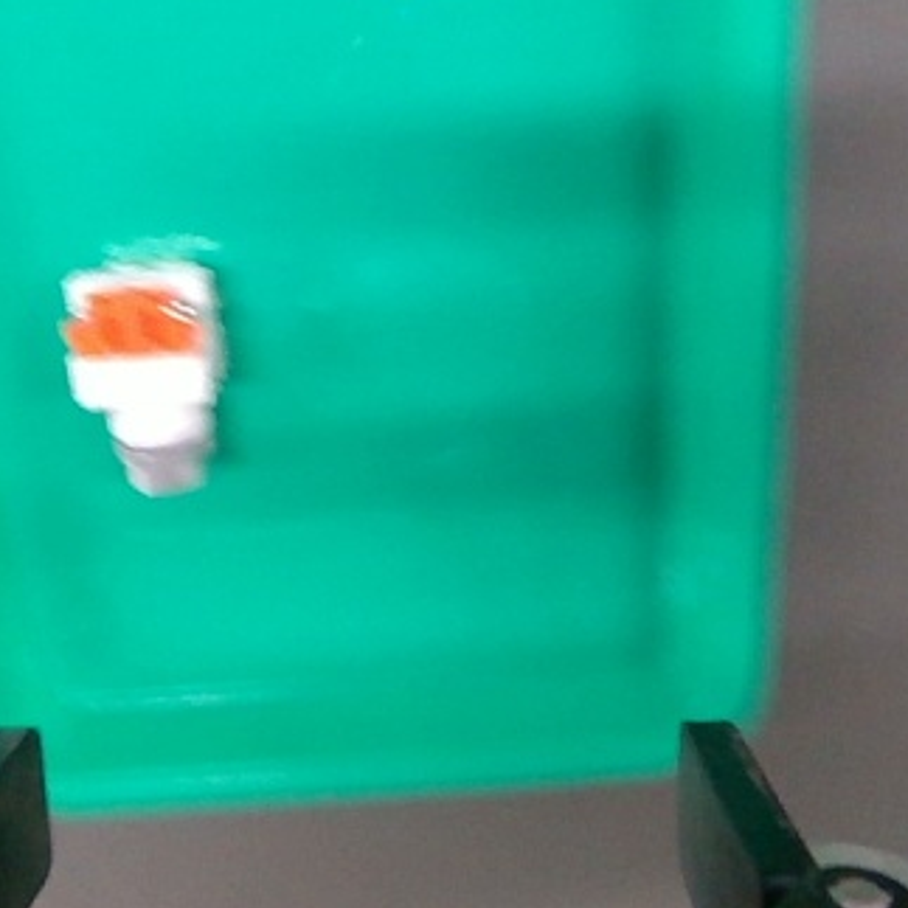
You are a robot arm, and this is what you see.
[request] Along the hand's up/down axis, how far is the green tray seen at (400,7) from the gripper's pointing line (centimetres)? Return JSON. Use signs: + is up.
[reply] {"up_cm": 15.2}
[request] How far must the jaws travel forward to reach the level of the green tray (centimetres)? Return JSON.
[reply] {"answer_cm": 14.2}
